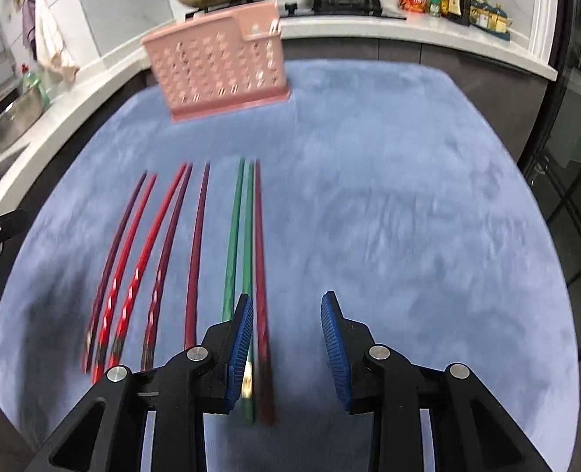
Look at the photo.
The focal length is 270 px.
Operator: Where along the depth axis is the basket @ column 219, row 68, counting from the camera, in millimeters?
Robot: 304
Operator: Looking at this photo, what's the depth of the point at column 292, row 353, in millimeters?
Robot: 167
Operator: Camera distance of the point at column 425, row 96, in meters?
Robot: 0.339
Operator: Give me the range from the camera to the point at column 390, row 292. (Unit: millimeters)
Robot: 182
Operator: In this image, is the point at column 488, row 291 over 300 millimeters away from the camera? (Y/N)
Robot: N
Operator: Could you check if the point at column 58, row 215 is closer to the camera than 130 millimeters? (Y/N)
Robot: N
